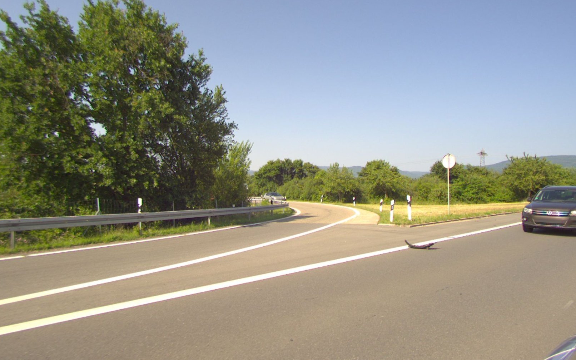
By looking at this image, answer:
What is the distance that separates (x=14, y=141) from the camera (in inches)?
459

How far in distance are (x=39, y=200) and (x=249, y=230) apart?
338 inches

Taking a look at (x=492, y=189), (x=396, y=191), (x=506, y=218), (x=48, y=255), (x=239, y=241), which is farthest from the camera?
(x=492, y=189)

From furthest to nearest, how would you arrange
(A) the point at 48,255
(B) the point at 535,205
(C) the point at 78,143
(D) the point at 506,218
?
1. (D) the point at 506,218
2. (C) the point at 78,143
3. (B) the point at 535,205
4. (A) the point at 48,255

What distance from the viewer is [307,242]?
398 inches

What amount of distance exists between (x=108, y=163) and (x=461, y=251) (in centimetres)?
1244

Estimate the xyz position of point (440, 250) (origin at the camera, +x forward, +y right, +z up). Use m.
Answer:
(8.71, 3.62, -1.64)

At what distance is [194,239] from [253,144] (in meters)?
16.3

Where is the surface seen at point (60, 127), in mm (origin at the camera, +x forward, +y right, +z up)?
(17034, -11297, 2537)

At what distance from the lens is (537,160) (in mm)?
64281

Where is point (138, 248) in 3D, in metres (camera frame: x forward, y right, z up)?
(9.17, -3.99, -1.75)

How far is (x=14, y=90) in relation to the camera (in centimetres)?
1277

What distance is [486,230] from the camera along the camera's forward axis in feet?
43.3

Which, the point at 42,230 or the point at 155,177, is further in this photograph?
the point at 155,177

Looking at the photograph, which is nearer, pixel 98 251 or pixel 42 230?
pixel 98 251

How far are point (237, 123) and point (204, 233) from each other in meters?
8.41

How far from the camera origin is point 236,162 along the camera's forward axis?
85.1ft

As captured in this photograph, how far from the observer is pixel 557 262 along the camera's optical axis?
761 centimetres

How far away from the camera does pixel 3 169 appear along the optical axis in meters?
11.8

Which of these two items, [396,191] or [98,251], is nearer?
[98,251]

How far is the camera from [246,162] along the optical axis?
2712 cm

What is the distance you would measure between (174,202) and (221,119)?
524cm

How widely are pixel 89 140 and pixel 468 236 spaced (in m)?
14.5
